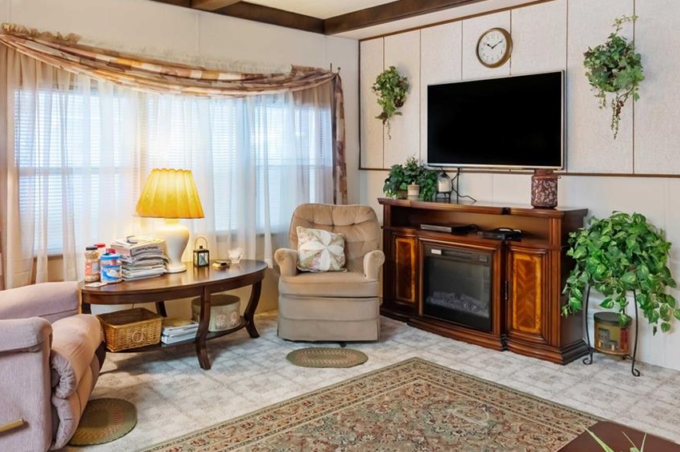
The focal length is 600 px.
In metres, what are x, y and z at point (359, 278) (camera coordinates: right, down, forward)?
(0.13, 0.35, 4.30)

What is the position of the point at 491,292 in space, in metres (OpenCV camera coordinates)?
(1.06, 0.45, 4.32)

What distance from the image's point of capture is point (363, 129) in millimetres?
5684

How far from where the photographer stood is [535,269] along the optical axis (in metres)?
4.08

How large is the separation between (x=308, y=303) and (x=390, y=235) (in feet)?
3.68

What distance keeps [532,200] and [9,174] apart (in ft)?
11.3

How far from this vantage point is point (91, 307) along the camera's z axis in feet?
12.9

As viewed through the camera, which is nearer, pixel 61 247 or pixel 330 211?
pixel 61 247

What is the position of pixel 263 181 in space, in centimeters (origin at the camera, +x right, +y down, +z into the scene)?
(-64, -38, 493)

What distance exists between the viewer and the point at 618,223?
3.78m

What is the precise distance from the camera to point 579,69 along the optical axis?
4125mm

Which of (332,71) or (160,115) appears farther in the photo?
(332,71)

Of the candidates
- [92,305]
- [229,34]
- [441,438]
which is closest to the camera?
[441,438]

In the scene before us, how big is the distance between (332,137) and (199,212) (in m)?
1.83

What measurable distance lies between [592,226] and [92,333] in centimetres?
305

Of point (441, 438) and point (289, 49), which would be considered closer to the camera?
point (441, 438)

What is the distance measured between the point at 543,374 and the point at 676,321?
35.7 inches

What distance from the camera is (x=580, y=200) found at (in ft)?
13.9

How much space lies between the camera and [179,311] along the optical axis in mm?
4605

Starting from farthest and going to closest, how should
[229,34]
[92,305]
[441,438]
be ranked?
[229,34] → [92,305] → [441,438]

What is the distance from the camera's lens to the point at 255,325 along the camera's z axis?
4.71 meters

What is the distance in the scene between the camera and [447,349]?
14.0 ft

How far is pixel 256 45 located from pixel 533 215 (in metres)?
2.57
